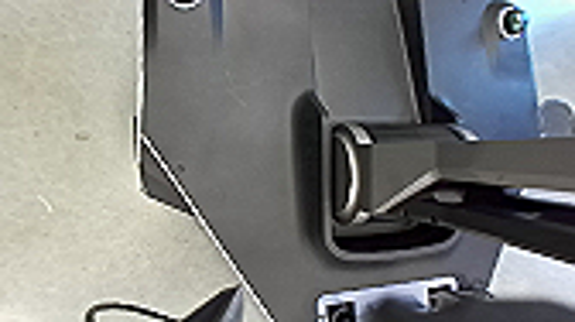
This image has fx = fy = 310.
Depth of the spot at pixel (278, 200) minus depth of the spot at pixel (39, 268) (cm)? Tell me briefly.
-21.3 cm, approximately.
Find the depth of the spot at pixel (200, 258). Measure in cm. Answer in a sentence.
It's roughly 68.9 cm from the lens.
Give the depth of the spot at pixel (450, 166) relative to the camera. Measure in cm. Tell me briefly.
About 25.9 cm from the camera.
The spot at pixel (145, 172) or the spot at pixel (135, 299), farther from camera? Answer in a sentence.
It's the spot at pixel (135, 299).
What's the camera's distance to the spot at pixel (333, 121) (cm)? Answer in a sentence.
The spot at pixel (333, 121) sits about 46.8 cm away.
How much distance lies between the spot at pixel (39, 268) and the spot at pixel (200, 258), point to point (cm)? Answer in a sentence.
It's about 30.7 cm.
